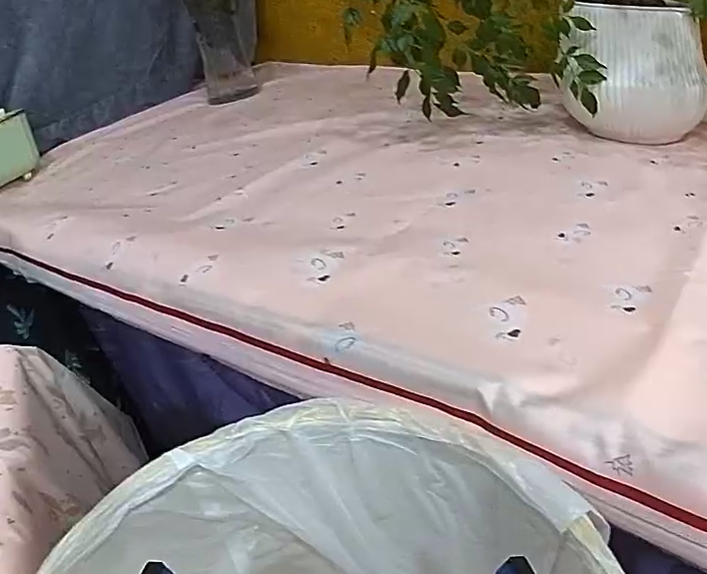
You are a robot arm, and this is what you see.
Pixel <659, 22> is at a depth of 47.7 cm.
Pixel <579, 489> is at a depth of 22.6 cm.
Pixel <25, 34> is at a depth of 97.9 cm.
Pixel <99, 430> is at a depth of 53.1 cm.
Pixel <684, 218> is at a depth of 39.3 cm.
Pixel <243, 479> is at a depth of 29.7 cm.
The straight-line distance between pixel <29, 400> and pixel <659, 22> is 61.9 cm.
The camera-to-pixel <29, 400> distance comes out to 42.5 cm.
